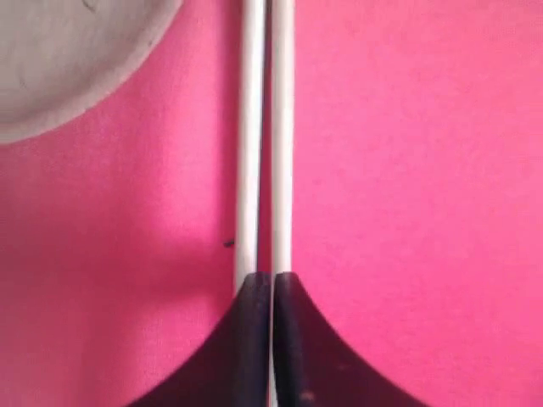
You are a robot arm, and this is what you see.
**Question:** What is the depth value of the spot at pixel x=307, y=190?
**Answer:** From the lens, the spot at pixel x=307, y=190 is about 129 millimeters away.

**Question:** Work out how far the spot at pixel x=213, y=356 is from the spot at pixel x=417, y=209.
**Answer:** Between the spot at pixel x=213, y=356 and the spot at pixel x=417, y=209, the distance is 82 millimeters.

**Question:** How far is the spot at pixel x=129, y=206 located from the spot at pixel x=299, y=139?
**Answer:** The distance of the spot at pixel x=129, y=206 from the spot at pixel x=299, y=139 is about 56 millimeters.

